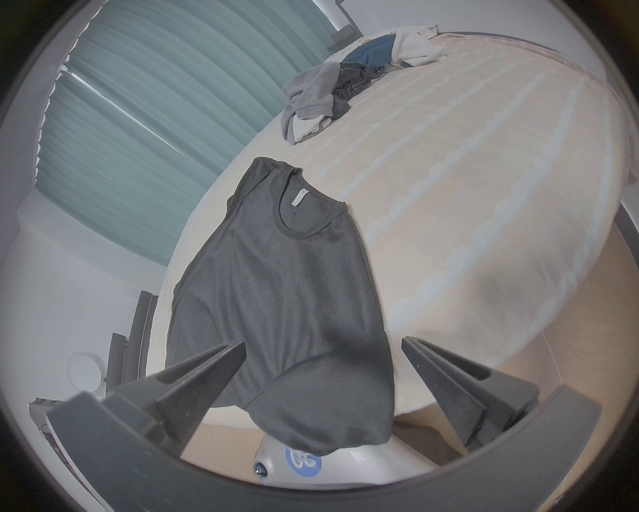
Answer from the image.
| true distance the surface at (235,129) to the surface at (199,154) (inches) | 15.6 |
| the surface at (186,296) depth value (inches) | 15.9 |
| true distance the surface at (283,296) to the surface at (454,238) (inches) | 7.0 |
